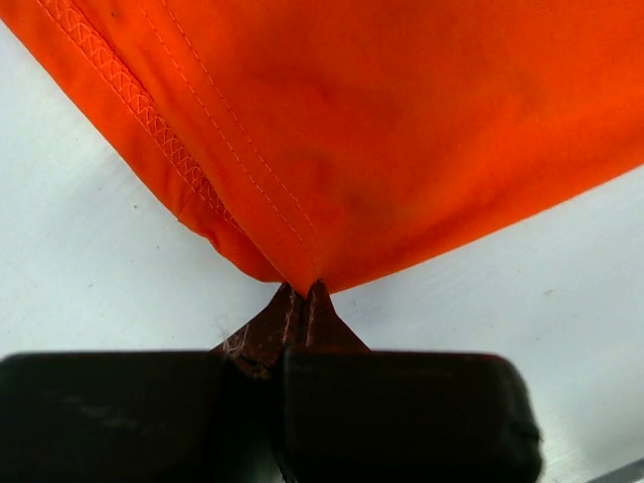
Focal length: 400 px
How far does the camera sit from the cloth @ x=382, y=131 (mm)? Answer in a sentence.
=> I'd say 129 millimeters.
What is the depth value of the surface at x=116, y=220 (mm)? Tell me briefly.
=> Roughly 137 millimeters.
Work out how far the surface at x=448, y=78 is from the camera's viewpoint. In mm, please. Answer in a sentence.
=> The depth is 123 millimeters.
